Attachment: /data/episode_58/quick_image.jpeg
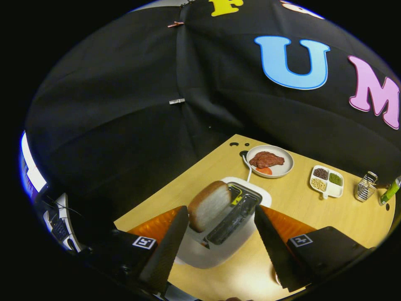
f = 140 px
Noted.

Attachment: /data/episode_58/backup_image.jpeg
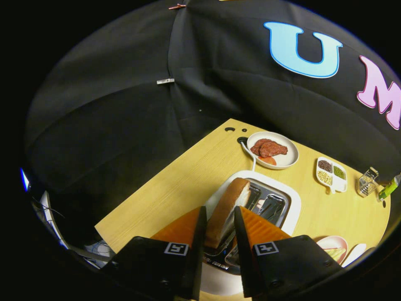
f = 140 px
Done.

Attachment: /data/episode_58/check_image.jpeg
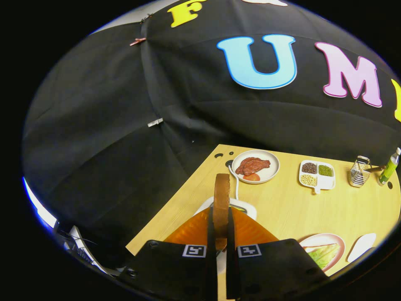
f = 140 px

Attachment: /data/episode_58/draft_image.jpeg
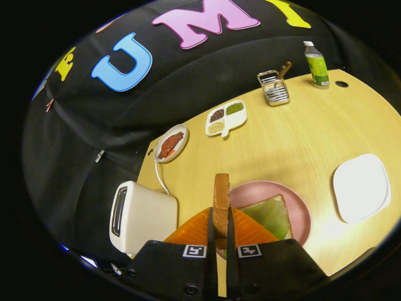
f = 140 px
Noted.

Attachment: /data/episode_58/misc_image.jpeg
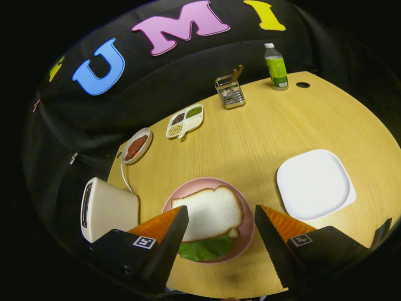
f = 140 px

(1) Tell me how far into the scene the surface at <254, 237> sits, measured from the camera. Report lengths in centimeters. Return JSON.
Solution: {"estimate_cm": 16.9}
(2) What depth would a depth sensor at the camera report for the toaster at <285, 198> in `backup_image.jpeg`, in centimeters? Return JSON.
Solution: {"estimate_cm": 15.2}
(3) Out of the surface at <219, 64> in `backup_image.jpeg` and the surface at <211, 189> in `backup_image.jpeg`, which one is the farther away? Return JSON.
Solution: {"estimate": "surface at <219, 64> in `backup_image.jpeg`"}
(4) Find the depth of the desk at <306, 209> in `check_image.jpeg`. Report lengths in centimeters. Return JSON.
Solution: {"estimate_cm": 29.6}
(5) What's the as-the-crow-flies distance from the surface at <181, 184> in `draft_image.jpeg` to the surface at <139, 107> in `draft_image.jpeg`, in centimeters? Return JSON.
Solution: {"estimate_cm": 52.4}
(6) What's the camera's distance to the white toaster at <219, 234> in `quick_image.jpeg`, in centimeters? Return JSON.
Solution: {"estimate_cm": 17.0}
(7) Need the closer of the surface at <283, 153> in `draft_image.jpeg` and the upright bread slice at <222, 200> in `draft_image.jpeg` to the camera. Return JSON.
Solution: {"estimate": "upright bread slice at <222, 200> in `draft_image.jpeg`"}
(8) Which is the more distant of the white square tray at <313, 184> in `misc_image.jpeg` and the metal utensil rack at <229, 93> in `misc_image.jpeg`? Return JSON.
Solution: {"estimate": "metal utensil rack"}
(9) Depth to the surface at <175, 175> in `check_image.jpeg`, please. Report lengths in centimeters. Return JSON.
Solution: {"estimate_cm": 94.2}
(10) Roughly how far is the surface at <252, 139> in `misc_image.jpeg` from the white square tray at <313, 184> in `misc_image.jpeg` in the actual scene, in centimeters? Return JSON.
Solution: {"estimate_cm": 18.5}
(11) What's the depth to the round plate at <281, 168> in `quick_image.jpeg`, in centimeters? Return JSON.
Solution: {"estimate_cm": 47.3}
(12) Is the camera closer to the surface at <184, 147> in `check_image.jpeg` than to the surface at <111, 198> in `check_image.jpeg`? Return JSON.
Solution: {"estimate": false}
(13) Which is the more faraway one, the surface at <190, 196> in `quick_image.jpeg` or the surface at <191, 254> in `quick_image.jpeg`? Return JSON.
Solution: {"estimate": "surface at <190, 196> in `quick_image.jpeg`"}
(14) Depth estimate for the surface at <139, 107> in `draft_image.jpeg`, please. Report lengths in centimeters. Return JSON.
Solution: {"estimate_cm": 65.4}
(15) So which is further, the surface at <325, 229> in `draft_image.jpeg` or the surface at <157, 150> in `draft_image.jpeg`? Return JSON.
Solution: {"estimate": "surface at <157, 150> in `draft_image.jpeg`"}
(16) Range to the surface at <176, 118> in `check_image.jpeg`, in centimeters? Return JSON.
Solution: {"estimate_cm": 83.9}
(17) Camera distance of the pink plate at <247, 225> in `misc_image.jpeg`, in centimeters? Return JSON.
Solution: {"estimate_cm": 18.0}
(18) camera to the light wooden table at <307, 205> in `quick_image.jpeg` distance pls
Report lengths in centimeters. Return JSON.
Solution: {"estimate_cm": 30.2}
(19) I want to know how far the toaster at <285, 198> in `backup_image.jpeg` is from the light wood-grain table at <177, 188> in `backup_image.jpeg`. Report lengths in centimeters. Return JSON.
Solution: {"estimate_cm": 28.8}
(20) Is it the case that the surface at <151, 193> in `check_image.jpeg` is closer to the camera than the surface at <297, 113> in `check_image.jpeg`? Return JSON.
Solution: {"estimate": false}
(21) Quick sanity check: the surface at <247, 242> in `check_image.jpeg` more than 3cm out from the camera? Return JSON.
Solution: {"estimate": true}
